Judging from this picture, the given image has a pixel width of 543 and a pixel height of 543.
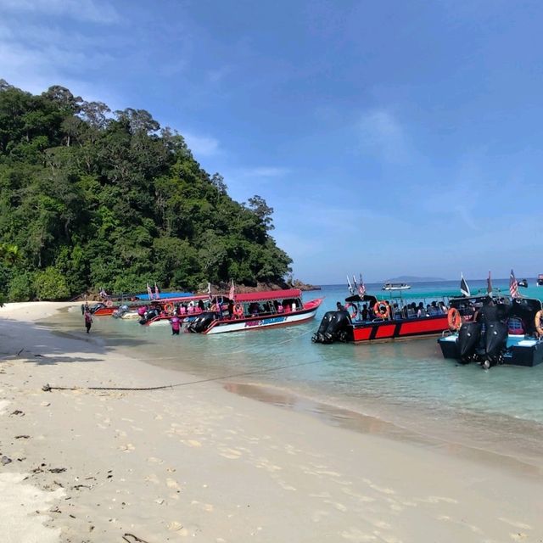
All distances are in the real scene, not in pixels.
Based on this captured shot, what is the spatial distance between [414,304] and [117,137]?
231 feet

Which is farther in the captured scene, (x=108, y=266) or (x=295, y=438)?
(x=108, y=266)

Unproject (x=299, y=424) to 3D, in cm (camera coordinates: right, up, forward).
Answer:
(51, -282, 821)

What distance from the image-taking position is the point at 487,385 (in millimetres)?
12430

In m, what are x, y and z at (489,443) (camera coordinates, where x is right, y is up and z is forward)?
(3.75, -2.96, 7.67)

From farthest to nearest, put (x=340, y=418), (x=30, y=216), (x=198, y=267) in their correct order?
(x=198, y=267)
(x=30, y=216)
(x=340, y=418)

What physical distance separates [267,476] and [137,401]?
15.0ft

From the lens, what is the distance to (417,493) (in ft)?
16.5

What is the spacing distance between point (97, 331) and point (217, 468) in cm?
2641

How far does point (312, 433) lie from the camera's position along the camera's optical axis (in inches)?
300

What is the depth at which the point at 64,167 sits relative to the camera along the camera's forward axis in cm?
6819

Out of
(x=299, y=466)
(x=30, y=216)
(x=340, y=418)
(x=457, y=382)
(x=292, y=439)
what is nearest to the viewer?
(x=299, y=466)

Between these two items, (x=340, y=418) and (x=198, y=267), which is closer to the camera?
(x=340, y=418)

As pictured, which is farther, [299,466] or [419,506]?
[299,466]

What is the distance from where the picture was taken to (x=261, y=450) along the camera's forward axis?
6.30m

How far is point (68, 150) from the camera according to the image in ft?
243

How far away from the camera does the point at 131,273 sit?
212ft

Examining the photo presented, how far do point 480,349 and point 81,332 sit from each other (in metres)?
22.8

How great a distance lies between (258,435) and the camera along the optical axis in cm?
710

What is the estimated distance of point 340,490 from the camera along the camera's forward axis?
4.91 metres

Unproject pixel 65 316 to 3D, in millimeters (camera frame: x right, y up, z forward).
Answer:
(-18976, -4108, 41094)

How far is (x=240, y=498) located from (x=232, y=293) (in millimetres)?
24171

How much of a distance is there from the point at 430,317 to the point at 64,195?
54.1m
